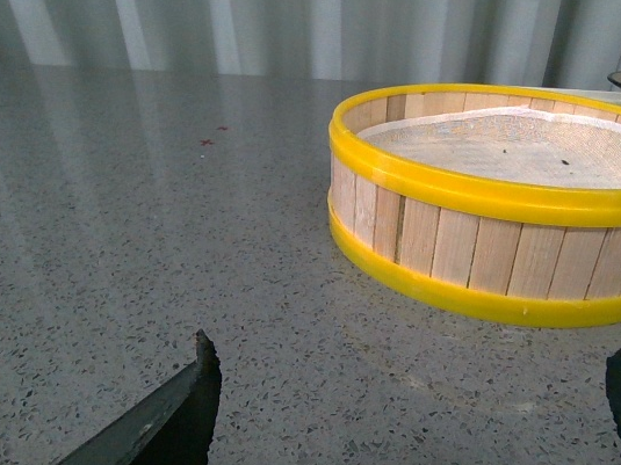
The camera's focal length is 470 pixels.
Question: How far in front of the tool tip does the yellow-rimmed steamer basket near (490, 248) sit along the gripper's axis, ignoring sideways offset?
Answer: 10.3 centimeters

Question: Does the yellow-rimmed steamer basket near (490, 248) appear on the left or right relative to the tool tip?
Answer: Right

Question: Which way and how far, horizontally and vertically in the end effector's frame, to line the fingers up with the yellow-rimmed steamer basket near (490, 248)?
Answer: 4.5 centimeters right, 2.2 centimeters down

